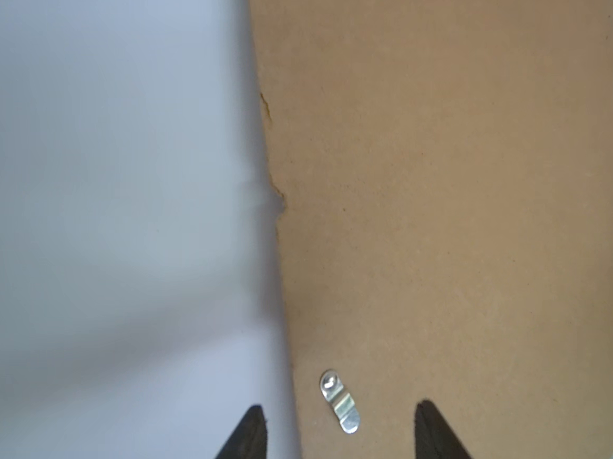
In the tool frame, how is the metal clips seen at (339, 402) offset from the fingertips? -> Right 0.1 in, down 1.6 in, forward 1.5 in
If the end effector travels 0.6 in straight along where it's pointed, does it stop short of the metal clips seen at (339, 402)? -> Yep
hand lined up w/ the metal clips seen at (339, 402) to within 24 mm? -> Nope
